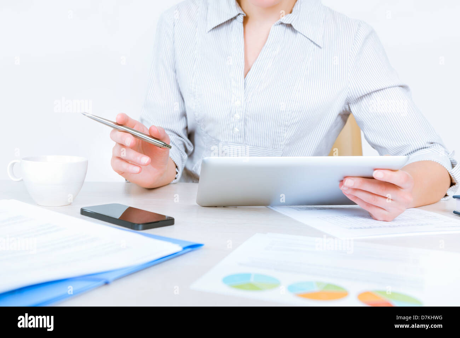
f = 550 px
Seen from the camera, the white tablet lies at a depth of 0.64 m.
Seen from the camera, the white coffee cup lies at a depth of 0.64 m.
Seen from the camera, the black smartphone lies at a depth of 0.59 m.
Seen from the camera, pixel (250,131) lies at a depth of 0.97 m.
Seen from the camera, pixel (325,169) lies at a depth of 0.62 m.
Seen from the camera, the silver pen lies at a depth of 0.66 m.
